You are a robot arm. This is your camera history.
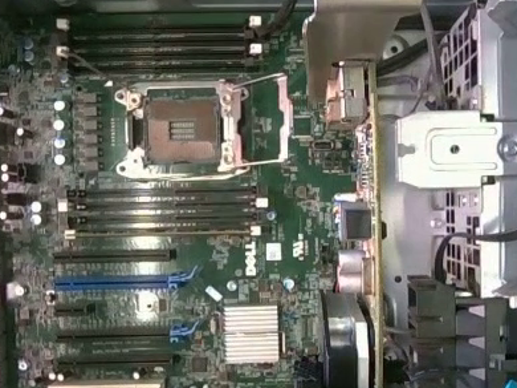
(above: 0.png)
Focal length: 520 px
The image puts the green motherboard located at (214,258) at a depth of 16.1 inches.
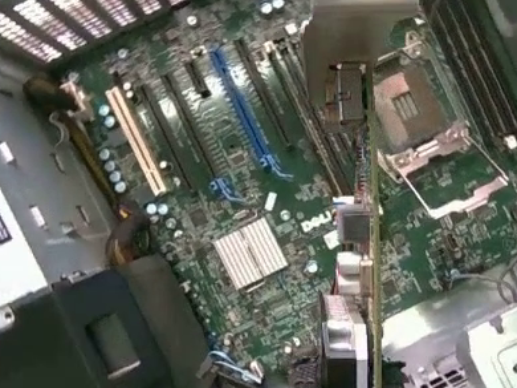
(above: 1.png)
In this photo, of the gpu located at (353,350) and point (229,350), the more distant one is point (229,350).
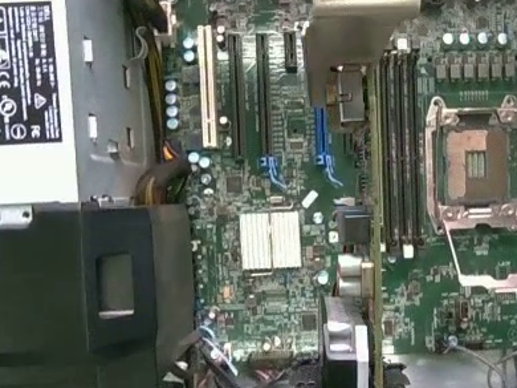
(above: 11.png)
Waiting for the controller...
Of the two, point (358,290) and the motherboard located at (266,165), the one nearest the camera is point (358,290).
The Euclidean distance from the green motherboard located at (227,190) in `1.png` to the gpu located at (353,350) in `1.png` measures 10.8 inches.
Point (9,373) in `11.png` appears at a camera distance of 10.4 inches.
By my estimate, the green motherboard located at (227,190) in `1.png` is 15.6 inches from the camera.
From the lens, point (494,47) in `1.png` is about 15.4 inches away.
